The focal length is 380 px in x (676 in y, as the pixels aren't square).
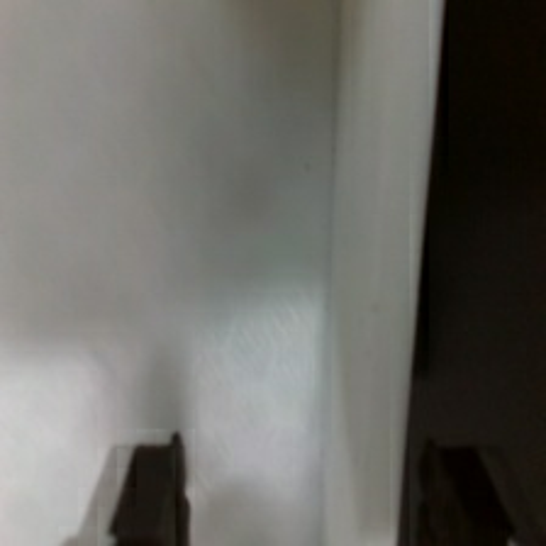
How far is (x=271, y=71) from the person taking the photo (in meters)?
0.08

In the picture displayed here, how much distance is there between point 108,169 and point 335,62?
0.152ft

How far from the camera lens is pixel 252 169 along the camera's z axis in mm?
79

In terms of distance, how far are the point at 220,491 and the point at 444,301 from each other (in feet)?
0.19

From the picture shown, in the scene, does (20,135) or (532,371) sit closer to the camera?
(20,135)

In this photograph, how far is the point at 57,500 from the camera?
8.8 cm

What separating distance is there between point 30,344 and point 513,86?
108 millimetres

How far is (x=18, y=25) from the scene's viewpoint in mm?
70

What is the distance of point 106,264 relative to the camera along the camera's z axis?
0.08 m

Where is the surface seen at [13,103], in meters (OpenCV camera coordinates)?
(-0.049, -0.017, 0.072)

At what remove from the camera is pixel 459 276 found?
93mm

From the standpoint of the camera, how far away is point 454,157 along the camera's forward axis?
8.3 centimetres

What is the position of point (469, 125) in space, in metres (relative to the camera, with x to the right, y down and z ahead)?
(0.042, -0.017, 0.084)

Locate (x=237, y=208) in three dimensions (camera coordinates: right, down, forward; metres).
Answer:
(-0.008, -0.007, 0.080)

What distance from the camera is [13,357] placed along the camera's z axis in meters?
0.08

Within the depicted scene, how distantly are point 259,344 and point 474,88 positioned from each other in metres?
0.06

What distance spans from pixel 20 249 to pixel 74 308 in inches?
0.46

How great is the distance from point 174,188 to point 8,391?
4.3 centimetres

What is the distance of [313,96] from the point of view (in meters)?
0.08
